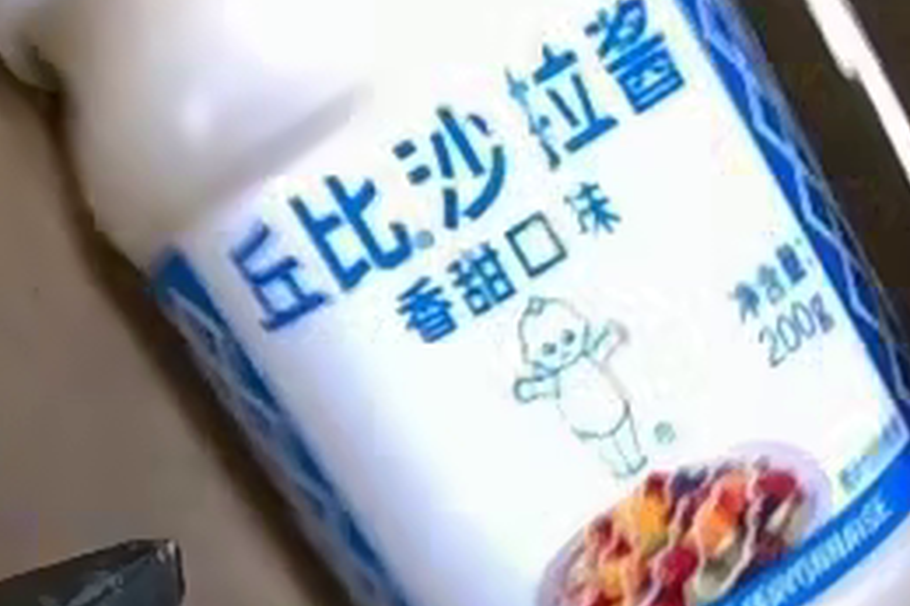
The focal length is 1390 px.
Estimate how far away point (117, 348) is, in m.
0.119
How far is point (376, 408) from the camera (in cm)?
10.2
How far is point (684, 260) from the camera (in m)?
0.100
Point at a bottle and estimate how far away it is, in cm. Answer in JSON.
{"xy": [442, 148], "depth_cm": 9.5}
